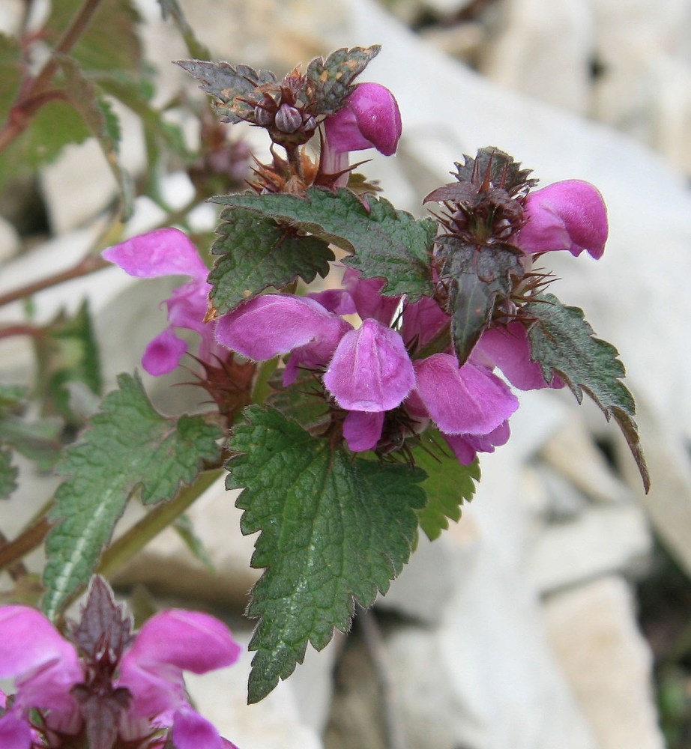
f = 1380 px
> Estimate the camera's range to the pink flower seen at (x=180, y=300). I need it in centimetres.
17.1 centimetres
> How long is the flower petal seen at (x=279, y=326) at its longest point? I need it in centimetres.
1.5 centimetres
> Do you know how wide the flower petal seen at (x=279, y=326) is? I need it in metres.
0.007 metres
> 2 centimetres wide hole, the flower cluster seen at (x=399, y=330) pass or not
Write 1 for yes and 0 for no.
0
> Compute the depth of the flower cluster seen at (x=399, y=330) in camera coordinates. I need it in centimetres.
16.3 centimetres
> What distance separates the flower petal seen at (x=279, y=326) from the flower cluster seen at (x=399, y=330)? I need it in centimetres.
1.7 centimetres
